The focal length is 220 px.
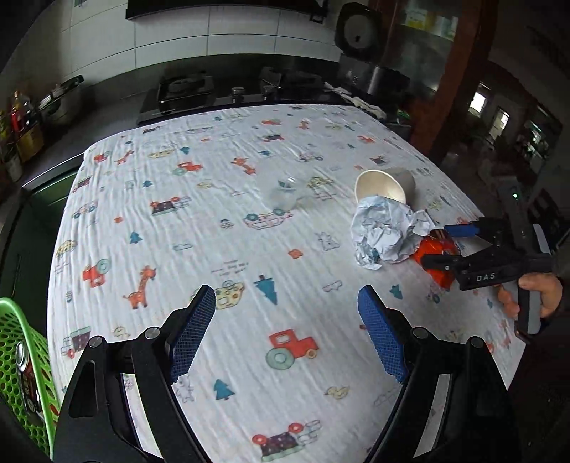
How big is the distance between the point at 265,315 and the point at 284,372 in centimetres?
5.4

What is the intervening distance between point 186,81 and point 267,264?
711 mm

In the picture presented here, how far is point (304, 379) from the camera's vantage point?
0.151 metres

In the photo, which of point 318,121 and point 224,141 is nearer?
point 224,141

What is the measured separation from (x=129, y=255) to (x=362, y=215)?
0.866 ft

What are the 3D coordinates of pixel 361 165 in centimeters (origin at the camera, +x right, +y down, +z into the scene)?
(13.2, -11.5, 36.6)

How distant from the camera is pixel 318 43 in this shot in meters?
0.837

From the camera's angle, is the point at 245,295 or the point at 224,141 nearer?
the point at 245,295

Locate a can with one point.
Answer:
[29,378]

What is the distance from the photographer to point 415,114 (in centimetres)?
81.7

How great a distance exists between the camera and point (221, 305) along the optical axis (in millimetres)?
184

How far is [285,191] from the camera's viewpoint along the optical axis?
0.292m

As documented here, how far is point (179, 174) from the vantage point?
29.2 cm

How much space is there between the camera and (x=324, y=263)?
0.228m

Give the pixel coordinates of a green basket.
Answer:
[21, 356]

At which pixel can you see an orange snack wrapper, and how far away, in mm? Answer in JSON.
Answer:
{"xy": [440, 276], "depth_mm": 211}

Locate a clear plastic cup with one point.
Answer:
(287, 194)

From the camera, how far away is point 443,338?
0.587 feet

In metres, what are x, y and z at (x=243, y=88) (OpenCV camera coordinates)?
(-0.137, -0.440, 0.573)

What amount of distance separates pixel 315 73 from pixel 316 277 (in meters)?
1.183

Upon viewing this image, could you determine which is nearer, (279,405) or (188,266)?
(279,405)

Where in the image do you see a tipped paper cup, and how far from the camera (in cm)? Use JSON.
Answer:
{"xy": [387, 187], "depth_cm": 25.7}
